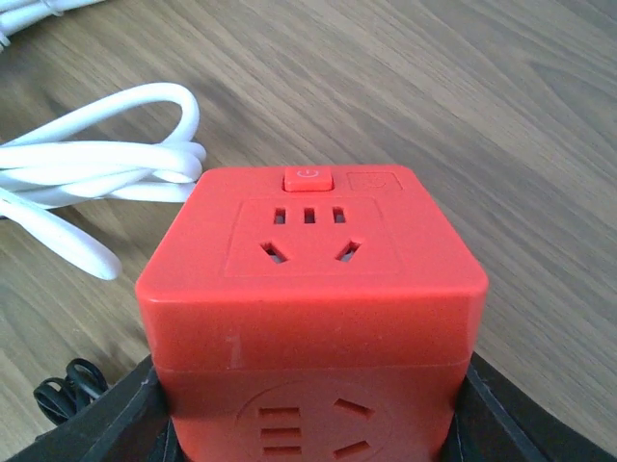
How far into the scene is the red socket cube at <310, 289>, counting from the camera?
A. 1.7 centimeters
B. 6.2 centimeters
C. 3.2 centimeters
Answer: B. 6.2 centimeters
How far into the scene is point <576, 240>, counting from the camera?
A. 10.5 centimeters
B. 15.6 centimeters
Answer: B. 15.6 centimeters
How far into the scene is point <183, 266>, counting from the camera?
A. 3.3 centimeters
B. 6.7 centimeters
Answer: B. 6.7 centimeters
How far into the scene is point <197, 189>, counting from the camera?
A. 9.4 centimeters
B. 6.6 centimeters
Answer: A. 9.4 centimeters
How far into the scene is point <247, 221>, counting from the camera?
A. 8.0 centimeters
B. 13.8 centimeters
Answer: A. 8.0 centimeters
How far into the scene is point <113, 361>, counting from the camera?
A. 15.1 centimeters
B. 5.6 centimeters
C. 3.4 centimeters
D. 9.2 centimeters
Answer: A. 15.1 centimeters
